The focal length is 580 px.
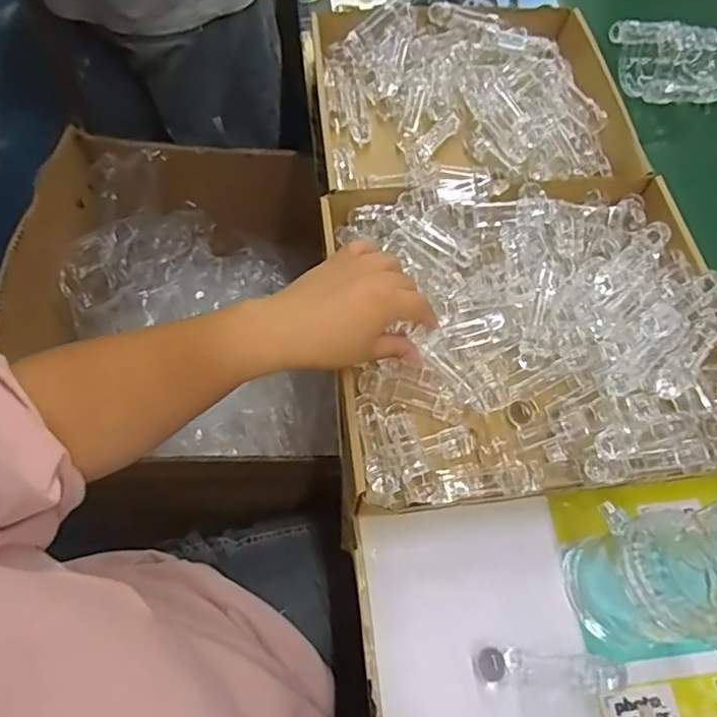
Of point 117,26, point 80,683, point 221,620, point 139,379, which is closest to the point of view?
point 80,683

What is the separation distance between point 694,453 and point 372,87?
484 mm

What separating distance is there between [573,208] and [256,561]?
16.91 inches

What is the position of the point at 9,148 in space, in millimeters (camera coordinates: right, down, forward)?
(-1000, -601, 1684)

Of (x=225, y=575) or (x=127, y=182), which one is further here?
(x=127, y=182)

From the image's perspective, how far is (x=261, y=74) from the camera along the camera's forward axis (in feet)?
2.91

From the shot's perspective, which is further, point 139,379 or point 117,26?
point 117,26

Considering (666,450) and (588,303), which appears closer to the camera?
(666,450)

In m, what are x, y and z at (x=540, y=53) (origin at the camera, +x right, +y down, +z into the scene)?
(0.194, -0.325, 0.615)

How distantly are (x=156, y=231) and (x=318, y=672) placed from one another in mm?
592

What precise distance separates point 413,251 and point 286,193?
0.37 metres

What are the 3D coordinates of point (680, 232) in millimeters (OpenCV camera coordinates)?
(299, -117, 534)

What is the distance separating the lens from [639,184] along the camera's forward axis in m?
0.54

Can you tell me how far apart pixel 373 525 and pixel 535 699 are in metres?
0.16

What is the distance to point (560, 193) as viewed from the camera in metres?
0.53

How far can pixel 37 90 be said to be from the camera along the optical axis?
1.72 m

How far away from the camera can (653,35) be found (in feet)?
2.19

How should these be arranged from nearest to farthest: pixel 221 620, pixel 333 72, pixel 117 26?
pixel 221 620 < pixel 333 72 < pixel 117 26

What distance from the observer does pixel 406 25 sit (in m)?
0.63

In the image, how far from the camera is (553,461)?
0.44 metres

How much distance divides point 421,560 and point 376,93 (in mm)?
488

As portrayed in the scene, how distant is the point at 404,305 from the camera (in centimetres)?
40.0

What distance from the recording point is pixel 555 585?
0.41m
